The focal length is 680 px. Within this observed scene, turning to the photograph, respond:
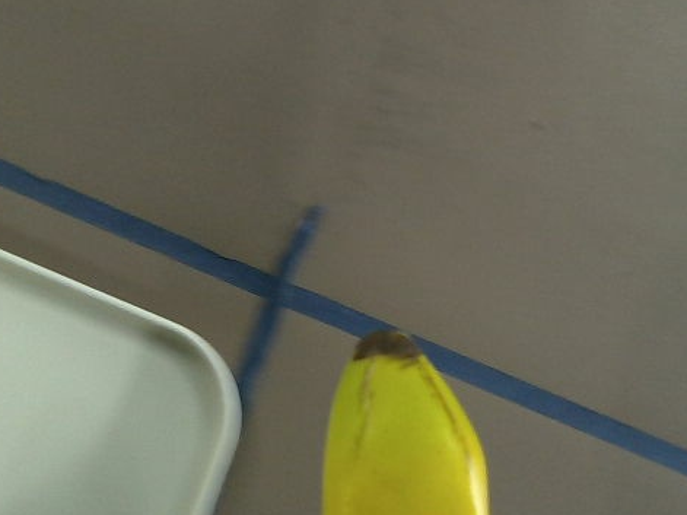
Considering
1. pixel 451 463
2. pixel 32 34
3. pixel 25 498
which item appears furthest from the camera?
pixel 32 34

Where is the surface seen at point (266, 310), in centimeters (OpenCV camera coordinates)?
(-3.0, 2.1, 26.6)

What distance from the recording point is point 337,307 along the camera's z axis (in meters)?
0.268

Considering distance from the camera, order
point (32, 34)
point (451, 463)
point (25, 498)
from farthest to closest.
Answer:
point (32, 34), point (25, 498), point (451, 463)

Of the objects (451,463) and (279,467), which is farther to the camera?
(279,467)

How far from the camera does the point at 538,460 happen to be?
0.873 feet

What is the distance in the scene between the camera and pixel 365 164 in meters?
0.275

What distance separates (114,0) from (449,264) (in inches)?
6.77

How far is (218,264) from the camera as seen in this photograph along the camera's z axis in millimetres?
267

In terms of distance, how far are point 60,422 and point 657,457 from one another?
23.3cm

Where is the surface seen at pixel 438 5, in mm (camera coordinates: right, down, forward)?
(40, -106, 285)

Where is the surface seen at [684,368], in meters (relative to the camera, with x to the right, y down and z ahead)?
(0.139, 0.045, 0.274)

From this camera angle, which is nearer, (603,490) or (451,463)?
(451,463)

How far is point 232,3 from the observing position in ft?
0.916

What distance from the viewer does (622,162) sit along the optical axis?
282mm

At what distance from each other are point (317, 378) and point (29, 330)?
0.110 m

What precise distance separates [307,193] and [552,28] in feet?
0.412

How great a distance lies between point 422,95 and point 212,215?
0.099 metres

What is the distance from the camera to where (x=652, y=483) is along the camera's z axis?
0.268 metres

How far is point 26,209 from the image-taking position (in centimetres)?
26.5

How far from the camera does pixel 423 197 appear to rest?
0.275 metres

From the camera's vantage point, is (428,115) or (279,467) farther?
(428,115)

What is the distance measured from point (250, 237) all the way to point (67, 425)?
0.098 meters
